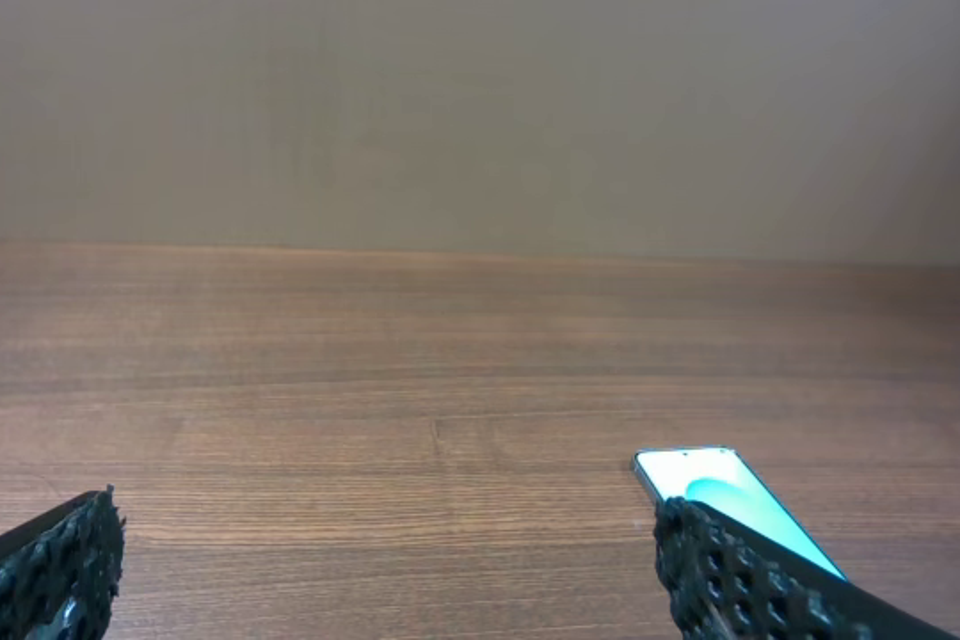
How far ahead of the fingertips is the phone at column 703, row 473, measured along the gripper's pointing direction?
Roughly 202 millimeters.
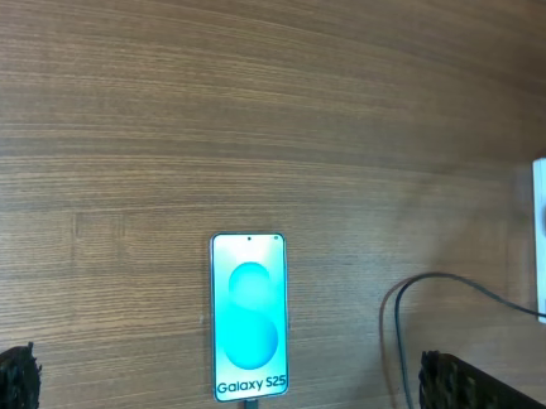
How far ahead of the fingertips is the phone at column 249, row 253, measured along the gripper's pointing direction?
Roughly 248 millimeters.
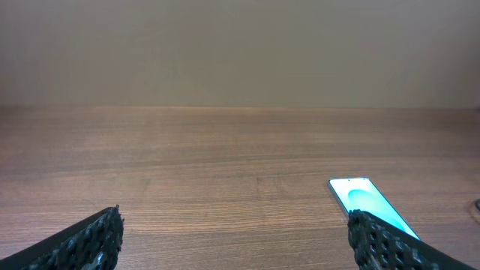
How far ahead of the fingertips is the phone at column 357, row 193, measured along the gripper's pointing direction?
Roughly 213 millimeters.
